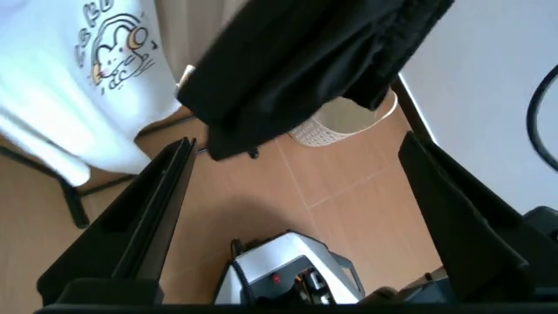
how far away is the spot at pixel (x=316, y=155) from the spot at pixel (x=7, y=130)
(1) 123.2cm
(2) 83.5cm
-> (1) 123.2cm
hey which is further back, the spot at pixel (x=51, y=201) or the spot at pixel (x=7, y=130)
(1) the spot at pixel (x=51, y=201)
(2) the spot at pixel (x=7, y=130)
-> (1) the spot at pixel (x=51, y=201)
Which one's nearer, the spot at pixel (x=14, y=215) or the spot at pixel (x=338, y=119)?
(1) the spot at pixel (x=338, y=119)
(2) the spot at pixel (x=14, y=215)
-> (2) the spot at pixel (x=14, y=215)
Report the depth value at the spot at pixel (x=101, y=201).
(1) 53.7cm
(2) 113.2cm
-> (2) 113.2cm
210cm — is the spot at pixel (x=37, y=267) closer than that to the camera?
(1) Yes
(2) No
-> (1) Yes
